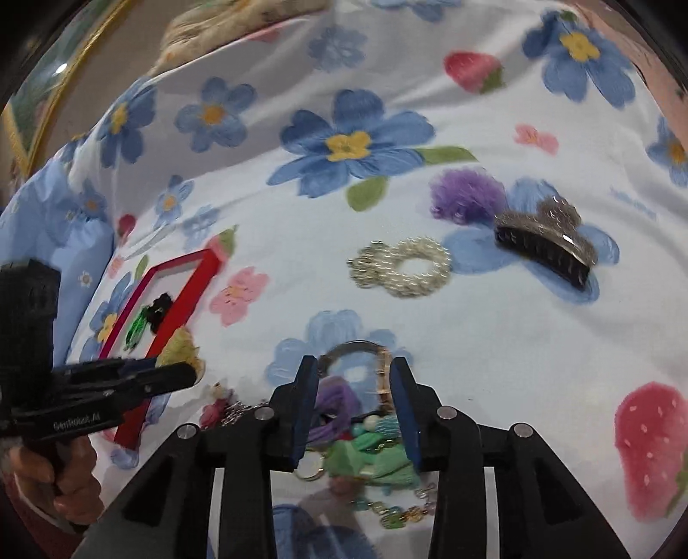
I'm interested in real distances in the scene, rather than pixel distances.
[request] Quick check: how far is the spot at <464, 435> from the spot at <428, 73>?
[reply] Roughly 532 mm.
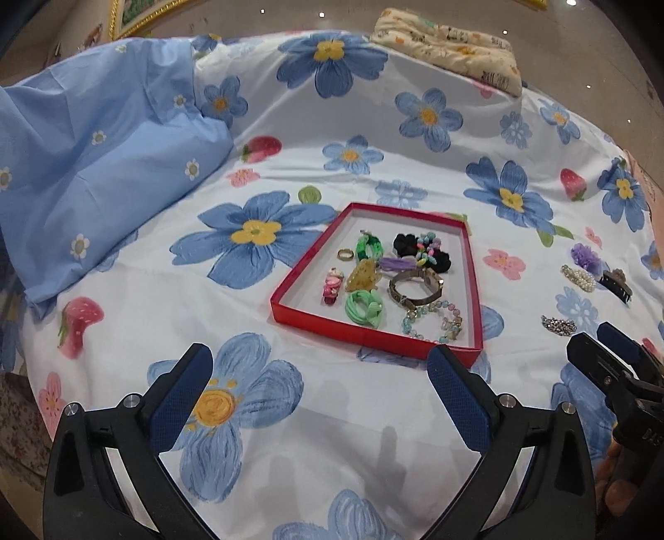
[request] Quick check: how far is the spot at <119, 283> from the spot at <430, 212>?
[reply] Roughly 562 mm.
